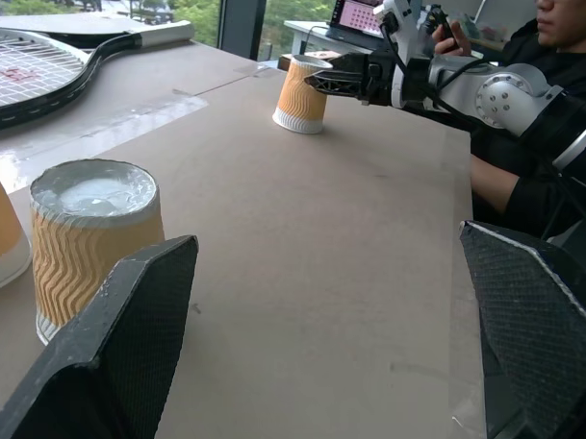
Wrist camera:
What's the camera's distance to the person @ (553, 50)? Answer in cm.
84.6
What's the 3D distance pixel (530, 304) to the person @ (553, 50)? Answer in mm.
1027
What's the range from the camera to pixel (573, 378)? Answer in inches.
2.4
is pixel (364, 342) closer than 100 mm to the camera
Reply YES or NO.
NO
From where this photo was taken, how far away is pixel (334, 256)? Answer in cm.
31.1
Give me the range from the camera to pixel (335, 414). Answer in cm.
20.5
